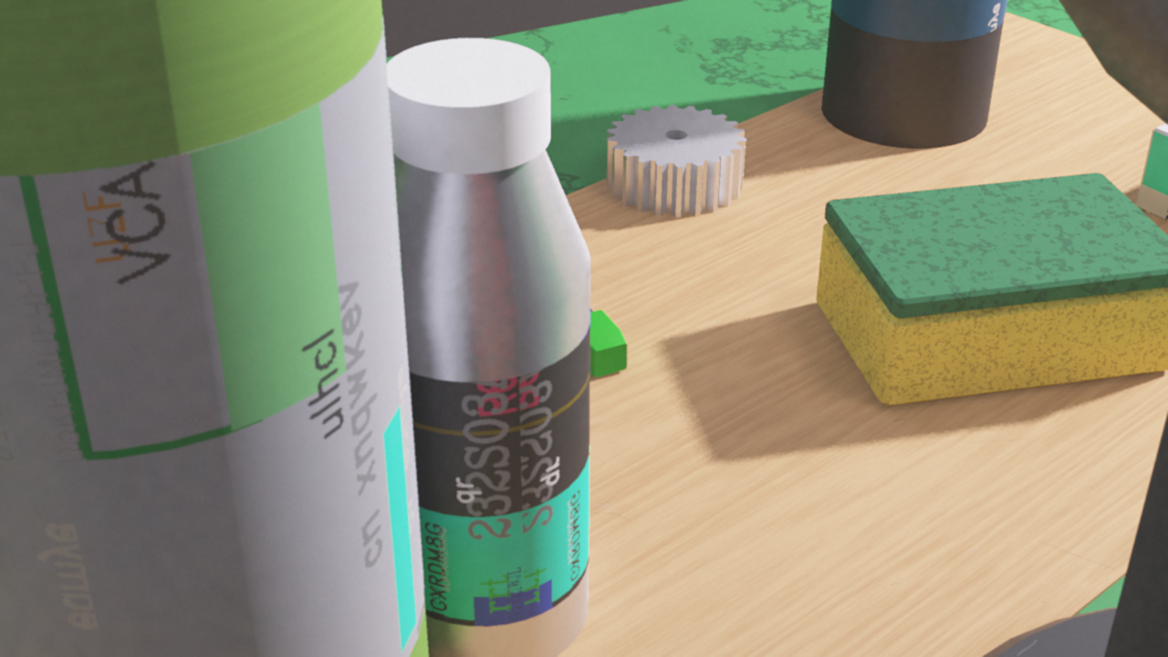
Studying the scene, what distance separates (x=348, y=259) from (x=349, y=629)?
0.07 meters

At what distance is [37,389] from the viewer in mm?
211

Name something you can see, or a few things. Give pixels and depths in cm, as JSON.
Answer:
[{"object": "gear", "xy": [675, 161], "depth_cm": 49.5}]

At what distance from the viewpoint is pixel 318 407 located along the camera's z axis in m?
0.23

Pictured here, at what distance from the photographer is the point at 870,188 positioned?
519mm

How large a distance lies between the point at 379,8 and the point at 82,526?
8.6 centimetres

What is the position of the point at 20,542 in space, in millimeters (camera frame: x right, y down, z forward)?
(-82, 31, 227)

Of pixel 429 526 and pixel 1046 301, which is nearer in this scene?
pixel 429 526

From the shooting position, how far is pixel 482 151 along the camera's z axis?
27.3cm

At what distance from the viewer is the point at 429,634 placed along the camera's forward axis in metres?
0.33

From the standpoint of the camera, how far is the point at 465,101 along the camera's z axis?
0.27 meters

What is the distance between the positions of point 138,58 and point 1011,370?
0.28m

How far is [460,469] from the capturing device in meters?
0.30

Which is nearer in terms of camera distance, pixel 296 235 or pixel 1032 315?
pixel 296 235

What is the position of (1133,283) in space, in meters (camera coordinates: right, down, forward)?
(0.144, -0.012, 0.408)

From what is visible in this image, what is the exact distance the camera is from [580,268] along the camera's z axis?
296mm

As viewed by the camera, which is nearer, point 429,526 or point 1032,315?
point 429,526

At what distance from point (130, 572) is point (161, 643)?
0.01 m
